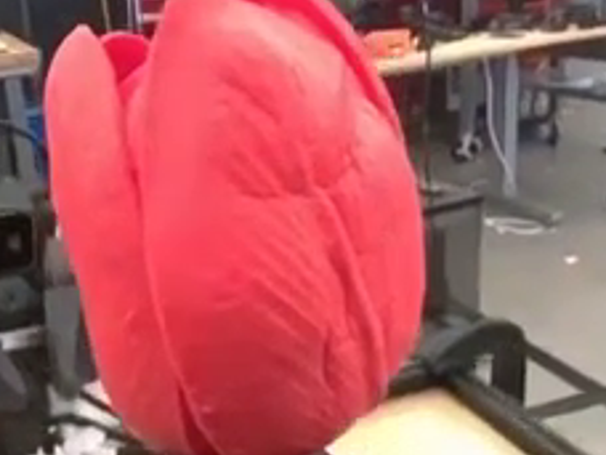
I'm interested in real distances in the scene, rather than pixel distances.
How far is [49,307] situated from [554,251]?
3.21 meters

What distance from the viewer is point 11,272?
18.62 inches

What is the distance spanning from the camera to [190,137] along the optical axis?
0.08m

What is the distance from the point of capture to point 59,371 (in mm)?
437

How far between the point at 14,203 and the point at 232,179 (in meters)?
0.41

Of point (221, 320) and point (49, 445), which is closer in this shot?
point (221, 320)

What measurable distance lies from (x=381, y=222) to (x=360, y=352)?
1.3 cm

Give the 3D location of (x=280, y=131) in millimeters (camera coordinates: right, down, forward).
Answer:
(-2, -9, 82)

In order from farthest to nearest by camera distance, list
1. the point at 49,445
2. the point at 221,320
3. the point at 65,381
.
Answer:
the point at 49,445
the point at 65,381
the point at 221,320

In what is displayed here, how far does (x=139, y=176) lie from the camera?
8.6 centimetres

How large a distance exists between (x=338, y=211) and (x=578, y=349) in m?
2.79

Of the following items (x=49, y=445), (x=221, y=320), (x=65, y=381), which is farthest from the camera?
(x=49, y=445)

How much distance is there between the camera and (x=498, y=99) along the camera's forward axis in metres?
4.15

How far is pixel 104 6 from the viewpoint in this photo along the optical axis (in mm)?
4294

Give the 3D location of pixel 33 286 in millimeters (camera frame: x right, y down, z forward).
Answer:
(-156, 33, 479)

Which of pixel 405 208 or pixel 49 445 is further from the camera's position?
pixel 49 445

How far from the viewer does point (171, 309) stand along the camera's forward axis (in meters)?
0.08

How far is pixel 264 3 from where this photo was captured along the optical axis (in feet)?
0.29

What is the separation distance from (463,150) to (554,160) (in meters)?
0.44

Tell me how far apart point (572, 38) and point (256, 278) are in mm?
3723

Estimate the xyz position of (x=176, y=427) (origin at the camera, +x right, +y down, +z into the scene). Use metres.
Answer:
(-0.013, 0.020, 0.085)

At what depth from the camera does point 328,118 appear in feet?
0.28

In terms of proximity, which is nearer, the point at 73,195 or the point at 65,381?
the point at 73,195
